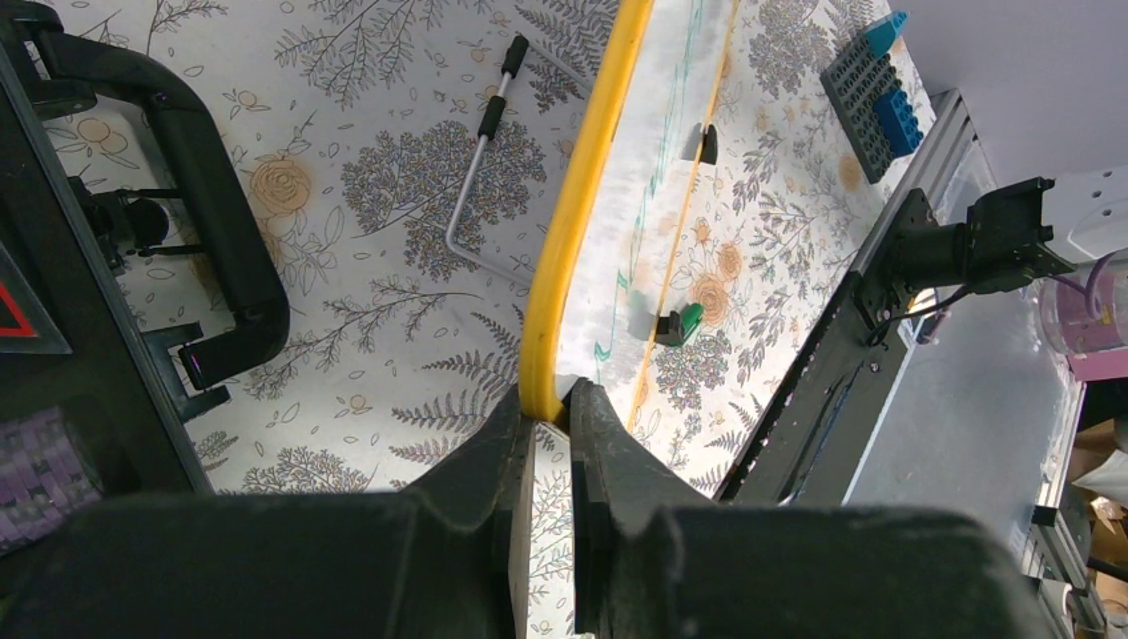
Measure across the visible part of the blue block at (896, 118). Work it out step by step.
True size ≈ 6.8 cm
Opposite edges: (886, 93), (911, 152)
Size in the image = √((911 - 886)² + (152 - 93)²) = 64 px
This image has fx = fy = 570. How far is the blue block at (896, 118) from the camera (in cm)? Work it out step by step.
Distance = focal length · true size / size in the image = 570 · 6.8 / 64 = 60.6 cm
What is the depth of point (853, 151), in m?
0.596
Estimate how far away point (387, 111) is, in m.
0.316
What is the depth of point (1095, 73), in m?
0.666
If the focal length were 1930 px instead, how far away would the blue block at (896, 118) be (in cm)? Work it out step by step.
Distance = focal length · true size / size in the image = 1930 · 6.8 / 64 = 205.1 cm
